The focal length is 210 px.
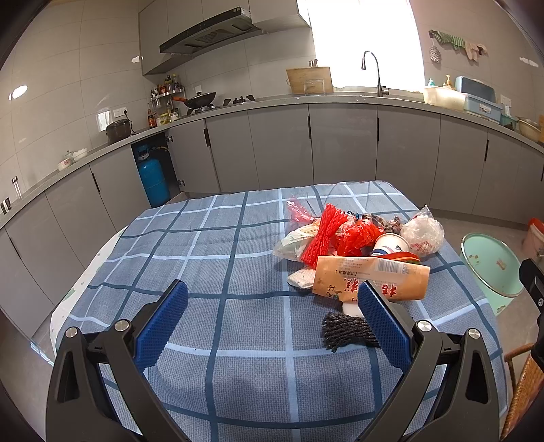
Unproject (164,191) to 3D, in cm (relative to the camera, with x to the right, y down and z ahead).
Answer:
(-102.4, -29.9, 179.3)

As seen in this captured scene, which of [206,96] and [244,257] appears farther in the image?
[206,96]

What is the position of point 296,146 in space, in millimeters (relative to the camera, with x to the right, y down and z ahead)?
(163, -510, 1322)

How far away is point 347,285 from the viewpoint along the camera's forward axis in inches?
10.15

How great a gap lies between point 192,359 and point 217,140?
61.40 inches

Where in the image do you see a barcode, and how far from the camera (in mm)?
(389, 266), 234 mm

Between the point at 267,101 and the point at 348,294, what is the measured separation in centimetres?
130.4

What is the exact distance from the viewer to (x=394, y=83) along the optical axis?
3.962ft

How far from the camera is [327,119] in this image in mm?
1144

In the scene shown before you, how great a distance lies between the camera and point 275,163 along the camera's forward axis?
4.751 feet

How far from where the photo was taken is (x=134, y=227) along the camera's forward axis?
57.6 centimetres

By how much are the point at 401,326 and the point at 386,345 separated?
0.013 m

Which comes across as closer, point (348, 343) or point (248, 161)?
point (348, 343)

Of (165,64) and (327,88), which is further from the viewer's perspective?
(165,64)

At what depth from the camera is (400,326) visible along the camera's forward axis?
66 mm

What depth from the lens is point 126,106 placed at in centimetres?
154.1

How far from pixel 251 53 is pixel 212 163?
3.742 ft

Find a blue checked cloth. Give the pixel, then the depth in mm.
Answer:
[217,272], 380 mm

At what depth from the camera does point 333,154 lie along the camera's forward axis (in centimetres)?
125.8

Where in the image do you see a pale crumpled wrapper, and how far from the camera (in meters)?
[292, 241], 0.336 meters
